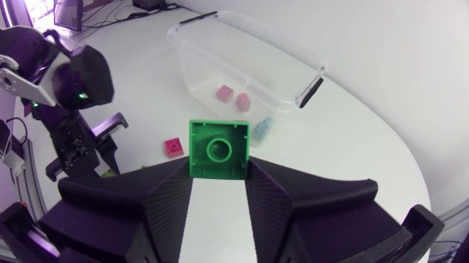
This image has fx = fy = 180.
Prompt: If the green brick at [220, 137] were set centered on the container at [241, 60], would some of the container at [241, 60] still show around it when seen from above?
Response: Yes

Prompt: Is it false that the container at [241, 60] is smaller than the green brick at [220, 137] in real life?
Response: Yes

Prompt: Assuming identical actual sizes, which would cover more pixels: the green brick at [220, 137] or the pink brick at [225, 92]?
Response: The green brick

